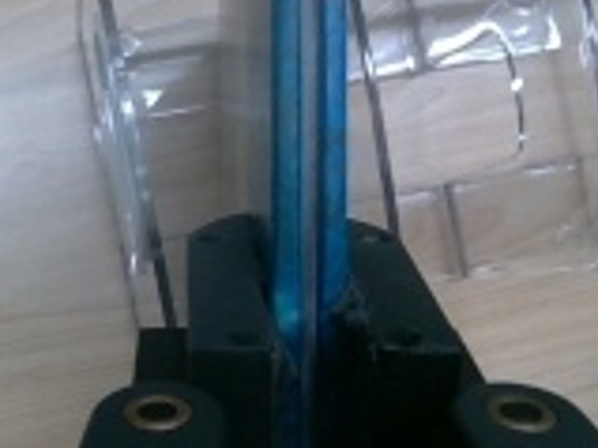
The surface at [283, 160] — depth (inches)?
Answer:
About 3.7 inches
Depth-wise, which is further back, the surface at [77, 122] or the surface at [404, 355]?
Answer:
The surface at [77, 122]
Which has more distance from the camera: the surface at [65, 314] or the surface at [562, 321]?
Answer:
The surface at [562, 321]
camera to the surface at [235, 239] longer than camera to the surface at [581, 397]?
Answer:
No
